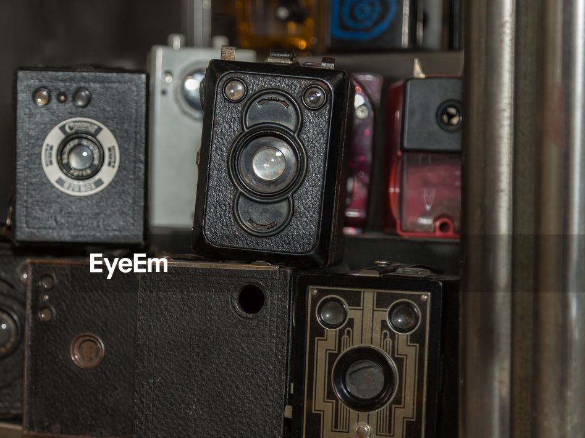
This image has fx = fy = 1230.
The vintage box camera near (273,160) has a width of 8 cm.
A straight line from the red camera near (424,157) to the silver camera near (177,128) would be 17 cm long.
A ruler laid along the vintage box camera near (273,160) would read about 11 cm.
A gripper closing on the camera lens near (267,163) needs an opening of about 4 cm.
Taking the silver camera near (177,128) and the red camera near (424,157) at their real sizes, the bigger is the silver camera.
